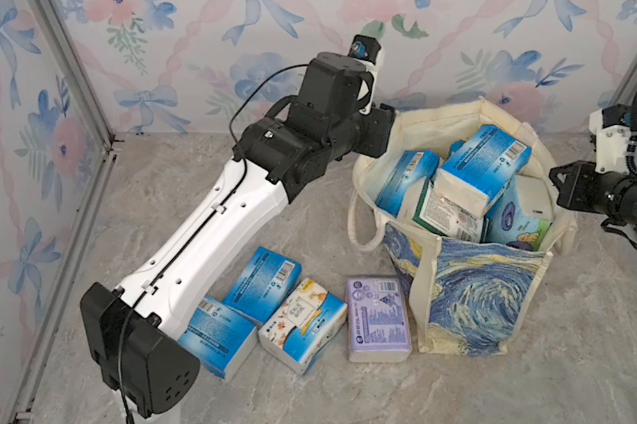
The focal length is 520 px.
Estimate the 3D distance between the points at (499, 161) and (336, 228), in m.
0.384
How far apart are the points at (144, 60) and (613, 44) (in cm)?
99.2
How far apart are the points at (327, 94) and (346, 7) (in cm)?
54.2
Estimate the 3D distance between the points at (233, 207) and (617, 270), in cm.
84.6
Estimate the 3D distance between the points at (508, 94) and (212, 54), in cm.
66.9
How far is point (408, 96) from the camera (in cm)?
118.9
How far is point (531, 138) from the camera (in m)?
0.821
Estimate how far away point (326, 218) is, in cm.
109.0
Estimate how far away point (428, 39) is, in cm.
107.7
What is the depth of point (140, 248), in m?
1.041
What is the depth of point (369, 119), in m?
0.673
